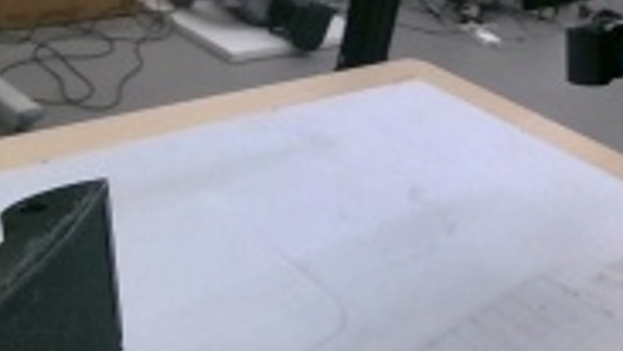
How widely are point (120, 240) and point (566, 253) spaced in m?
0.294

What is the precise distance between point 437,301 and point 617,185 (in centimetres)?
26.2

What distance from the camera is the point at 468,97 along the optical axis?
75.9cm

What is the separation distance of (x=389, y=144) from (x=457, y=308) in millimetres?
206

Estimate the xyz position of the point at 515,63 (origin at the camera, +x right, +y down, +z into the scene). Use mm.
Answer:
(863, -473, 3113)

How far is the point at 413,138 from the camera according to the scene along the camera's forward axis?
62.6 cm

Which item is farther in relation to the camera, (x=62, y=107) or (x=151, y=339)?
(x=62, y=107)

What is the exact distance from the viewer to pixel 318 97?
0.699 m

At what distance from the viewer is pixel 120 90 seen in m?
2.146

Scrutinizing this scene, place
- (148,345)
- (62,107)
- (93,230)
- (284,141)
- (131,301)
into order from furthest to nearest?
(62,107)
(284,141)
(131,301)
(148,345)
(93,230)

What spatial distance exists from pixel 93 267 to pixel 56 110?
78.69 inches

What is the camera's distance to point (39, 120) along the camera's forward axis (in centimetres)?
189.8

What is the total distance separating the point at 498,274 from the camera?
0.465m

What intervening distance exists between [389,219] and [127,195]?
0.567 ft

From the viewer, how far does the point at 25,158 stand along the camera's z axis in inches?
19.47

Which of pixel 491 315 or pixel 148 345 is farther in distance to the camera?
pixel 491 315

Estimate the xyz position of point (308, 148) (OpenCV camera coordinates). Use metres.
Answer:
(-0.002, -0.021, 0.574)

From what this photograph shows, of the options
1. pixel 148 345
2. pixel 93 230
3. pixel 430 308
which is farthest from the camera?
pixel 430 308

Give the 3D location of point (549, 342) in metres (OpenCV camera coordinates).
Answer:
(0.135, 0.095, 0.414)

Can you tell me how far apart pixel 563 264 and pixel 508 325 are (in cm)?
9.2

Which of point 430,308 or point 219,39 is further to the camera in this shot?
point 219,39

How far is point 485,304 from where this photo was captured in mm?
434

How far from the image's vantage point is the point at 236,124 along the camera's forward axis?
588mm
